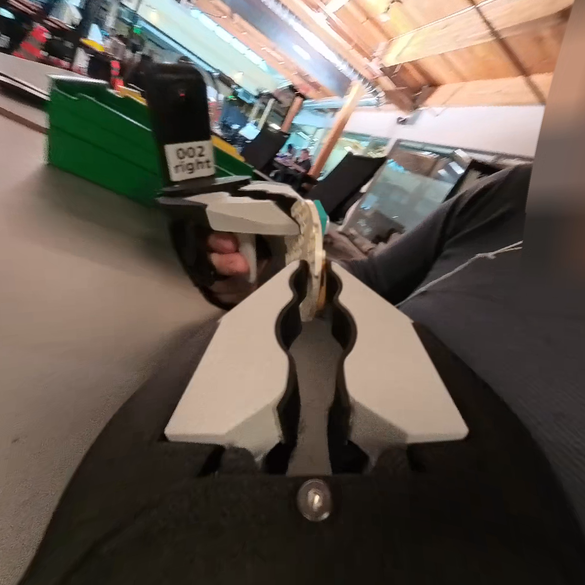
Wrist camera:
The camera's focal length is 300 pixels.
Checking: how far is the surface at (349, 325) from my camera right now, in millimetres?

~96 millimetres.

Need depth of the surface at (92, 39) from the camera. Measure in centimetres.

~454.8 centimetres.

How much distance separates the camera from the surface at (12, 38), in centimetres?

~370.7 centimetres.

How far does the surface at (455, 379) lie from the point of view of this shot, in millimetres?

~73 millimetres.

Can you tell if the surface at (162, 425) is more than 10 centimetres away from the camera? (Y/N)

N.

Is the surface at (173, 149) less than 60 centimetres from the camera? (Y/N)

Y.

